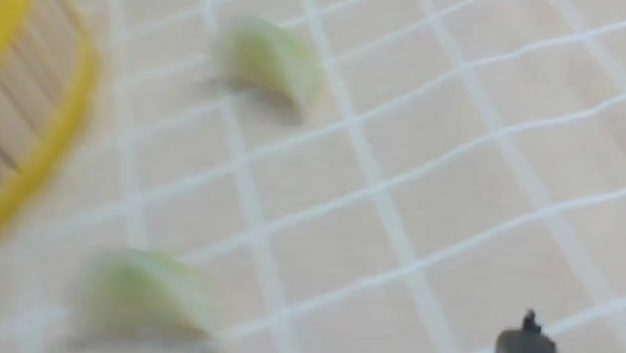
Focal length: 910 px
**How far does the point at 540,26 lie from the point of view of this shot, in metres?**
approx. 0.358 metres

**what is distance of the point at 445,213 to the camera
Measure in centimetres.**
approx. 31.9 centimetres

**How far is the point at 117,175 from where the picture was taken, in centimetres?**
approx. 40.7 centimetres

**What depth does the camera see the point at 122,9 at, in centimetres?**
approx. 50.5 centimetres

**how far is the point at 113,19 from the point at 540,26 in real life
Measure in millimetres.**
approx. 247 millimetres

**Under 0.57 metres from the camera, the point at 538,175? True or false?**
true

